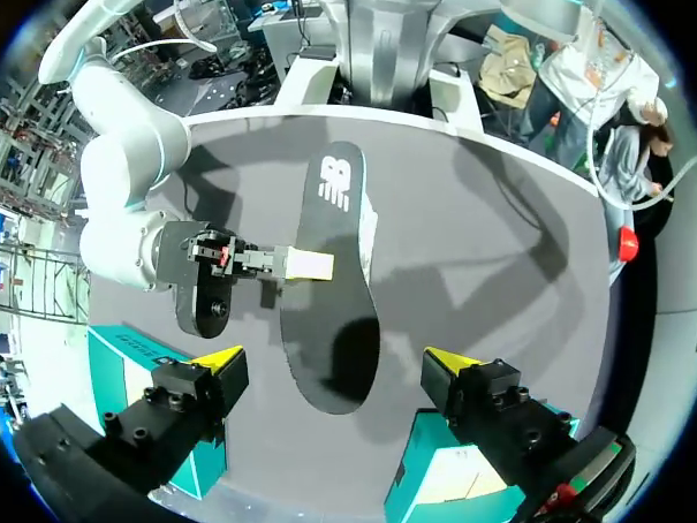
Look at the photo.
how about the insole located at (331, 300), is it farther than 30 cm from the camera
A: No
B: Yes
-> A
From the camera, how far is the point at (325, 330)?
A: 33.6 cm
B: 20.6 cm
-> B
Find the depth of the point at (197, 218).
A: 171.3 cm
B: 90.5 cm
C: 324.2 cm
D: 47.8 cm
-> D
the depth at the point at (484, 222)?
A: 46.1 cm
B: 26.3 cm
-> A
